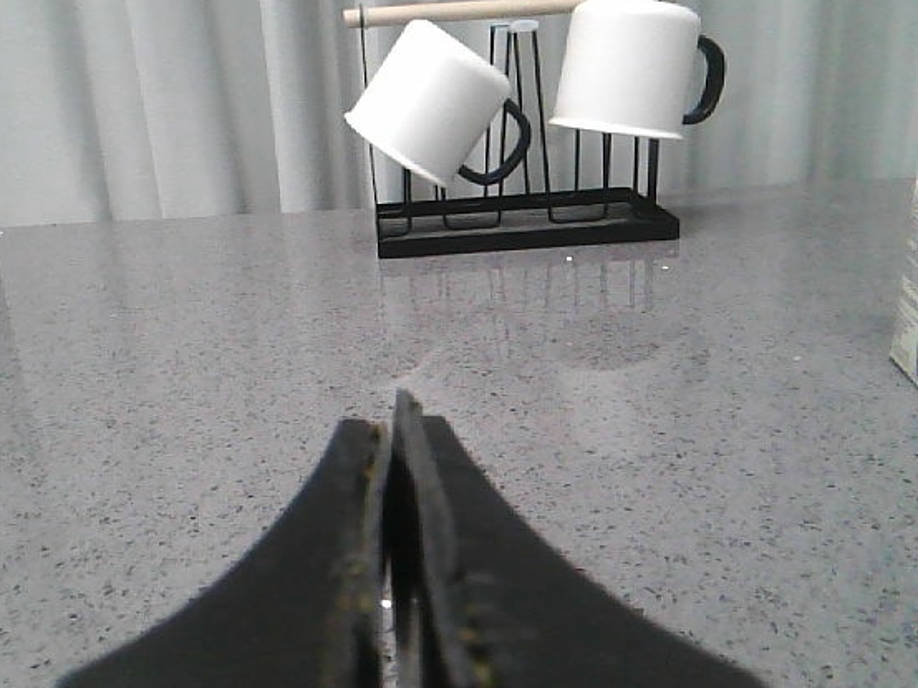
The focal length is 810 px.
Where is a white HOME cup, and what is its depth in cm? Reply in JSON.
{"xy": [628, 50], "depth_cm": 52.9}
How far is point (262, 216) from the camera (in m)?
0.756
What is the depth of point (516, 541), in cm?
7.9
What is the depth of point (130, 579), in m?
0.271
